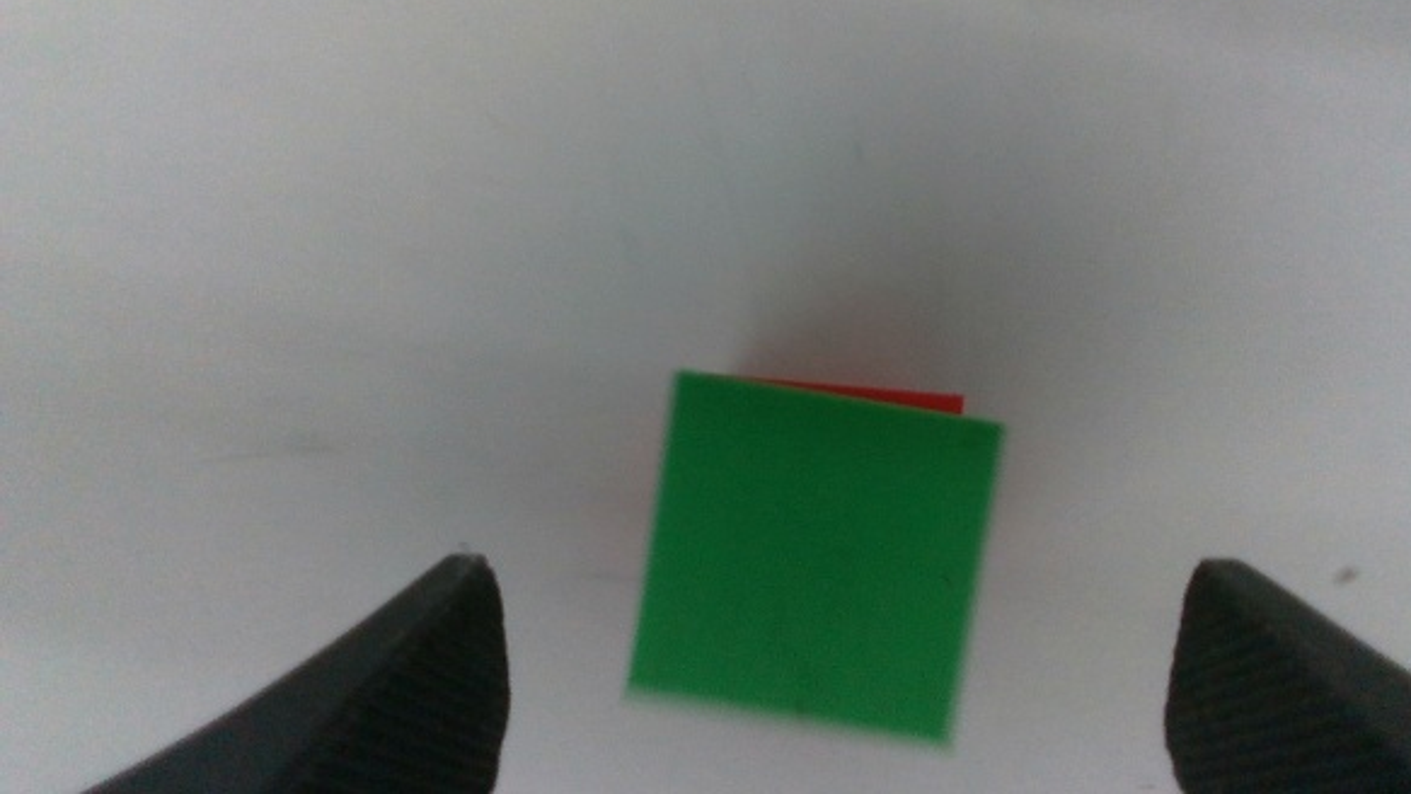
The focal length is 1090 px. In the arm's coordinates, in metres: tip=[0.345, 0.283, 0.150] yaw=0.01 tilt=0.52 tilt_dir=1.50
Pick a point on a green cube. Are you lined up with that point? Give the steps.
Green cube: at (816, 555)
Going straight down, the gripper lands at: (803, 632)
Error right in the image ≈ 0.002 m
Error up in the image ≈ 0.011 m
Image right, in the arm's axes = (cos(yaw), sin(yaw)) = (cos(0.01), sin(0.01)) = (1.000, 0.010)
Image up, in the arm's axes = (-sin(yaw), cos(yaw)) = (-0.010, 1.000)
Move = error right × image right + error up × image up = 0.002 × (1.000, 0.010) + 0.011 × (-0.010, 1.000) = (0.002, 0.011) m
New position = tip + move = (0.345, 0.283) + (0.002, 0.011) = (0.347, 0.294) m
Distance to move = √(0.002² + 0.011²) = 0.011 m
Lined up (within 0.02 m)? 0.011 < 0.02, so yes
